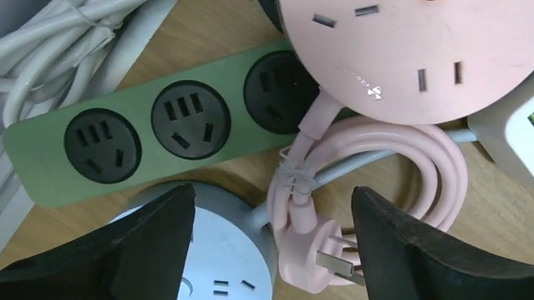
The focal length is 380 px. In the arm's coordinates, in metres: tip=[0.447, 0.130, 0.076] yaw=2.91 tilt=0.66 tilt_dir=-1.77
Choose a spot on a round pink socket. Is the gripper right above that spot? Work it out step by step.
Round pink socket: at (416, 18)
Where the gripper would land: (274, 184)
Offset right in the image ≈ 0.049 m
Offset up in the image ≈ 0.064 m
Image right, in the arm's axes = (cos(yaw), sin(yaw)) = (cos(2.91), sin(2.91)) = (-0.973, 0.230)
Image up, in the arm's axes = (-sin(yaw), cos(yaw)) = (-0.230, -0.973)
Move = offset right × image right + offset up × image up = 0.049 × (-0.973, 0.230) + 0.064 × (-0.230, -0.973) = (-0.062, -0.051) m
Goal = tip + move = (0.447, 0.130) + (-0.062, -0.051) = (0.385, 0.079) m
Distance to move = √((-0.062)² + (-0.051)²) = 0.080 m
Lined up (within 0.02 m)? 0.080 ≥ 0.02, so no
